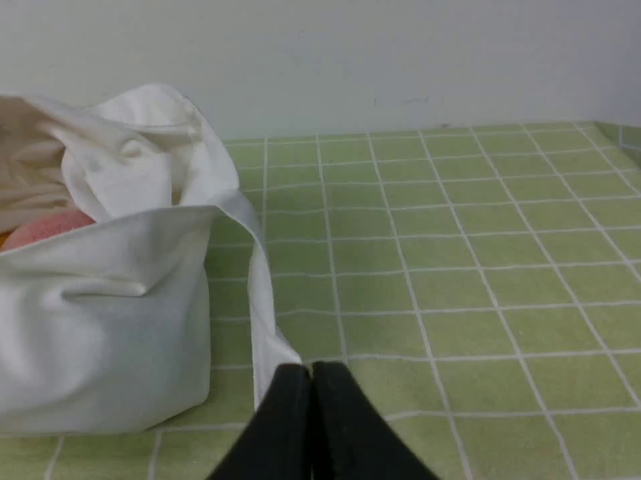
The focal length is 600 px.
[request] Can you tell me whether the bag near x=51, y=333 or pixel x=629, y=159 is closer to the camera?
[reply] the bag near x=51, y=333
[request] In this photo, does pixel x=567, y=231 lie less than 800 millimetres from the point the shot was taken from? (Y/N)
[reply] Y
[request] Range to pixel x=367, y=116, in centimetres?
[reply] 53.0 centimetres
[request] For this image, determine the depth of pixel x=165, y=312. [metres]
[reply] 0.256 metres
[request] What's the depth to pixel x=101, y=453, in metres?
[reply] 0.272 metres
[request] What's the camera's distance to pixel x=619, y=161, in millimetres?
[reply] 507 millimetres
